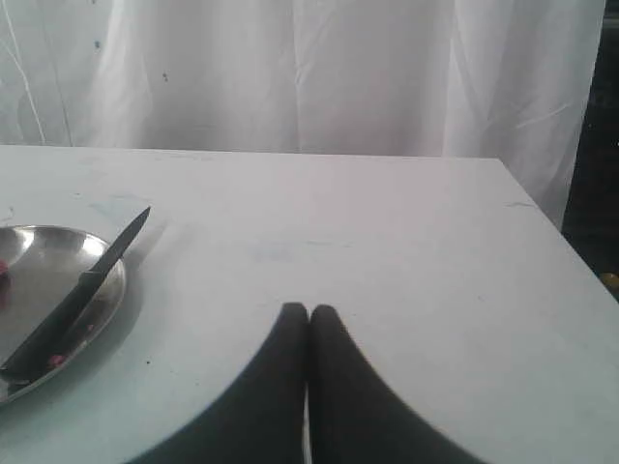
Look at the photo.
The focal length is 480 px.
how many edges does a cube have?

12 edges

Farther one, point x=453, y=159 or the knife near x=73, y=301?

point x=453, y=159

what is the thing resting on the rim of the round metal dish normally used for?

it's normally used for cutting or slicing food.

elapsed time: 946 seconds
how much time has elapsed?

946 seconds

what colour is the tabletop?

white

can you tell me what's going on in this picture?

a black knife rests on a round metal dish at the left of a mostly empty white table, with a pale curtain behind it and dark gripper fingers poking in from the bottom.

